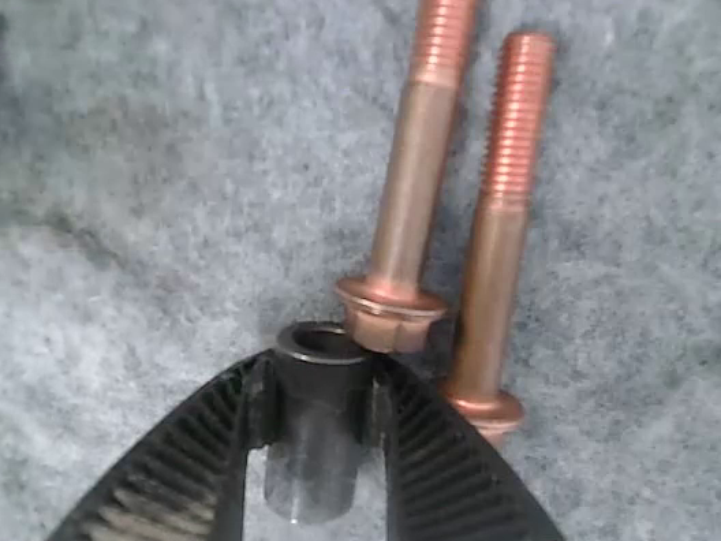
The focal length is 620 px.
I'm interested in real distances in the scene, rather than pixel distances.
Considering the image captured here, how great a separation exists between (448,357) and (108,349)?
0.071 metres

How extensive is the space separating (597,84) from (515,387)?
0.062 metres

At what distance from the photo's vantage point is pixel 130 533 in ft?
0.262

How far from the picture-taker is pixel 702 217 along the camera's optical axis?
12.6 centimetres

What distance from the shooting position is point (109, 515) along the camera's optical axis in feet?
0.270

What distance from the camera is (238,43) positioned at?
116mm

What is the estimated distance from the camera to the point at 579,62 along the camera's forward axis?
0.389 ft

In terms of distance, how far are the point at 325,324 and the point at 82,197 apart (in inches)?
2.14

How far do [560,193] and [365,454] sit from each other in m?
0.067

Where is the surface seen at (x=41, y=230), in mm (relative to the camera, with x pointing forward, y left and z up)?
(123, 64, 8)

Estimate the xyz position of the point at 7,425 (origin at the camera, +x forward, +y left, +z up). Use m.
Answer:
(0.132, 0.076, -0.033)

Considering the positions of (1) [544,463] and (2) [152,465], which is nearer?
(2) [152,465]

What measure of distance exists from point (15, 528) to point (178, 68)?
106 mm

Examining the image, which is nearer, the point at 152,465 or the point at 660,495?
the point at 152,465

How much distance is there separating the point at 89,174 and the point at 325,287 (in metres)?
0.052

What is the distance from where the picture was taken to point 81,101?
0.391 feet

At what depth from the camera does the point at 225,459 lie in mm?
95

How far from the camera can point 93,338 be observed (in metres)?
0.127

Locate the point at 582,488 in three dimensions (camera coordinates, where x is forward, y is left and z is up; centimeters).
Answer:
(13.5, -4.8, -4.7)

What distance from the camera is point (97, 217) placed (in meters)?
0.121
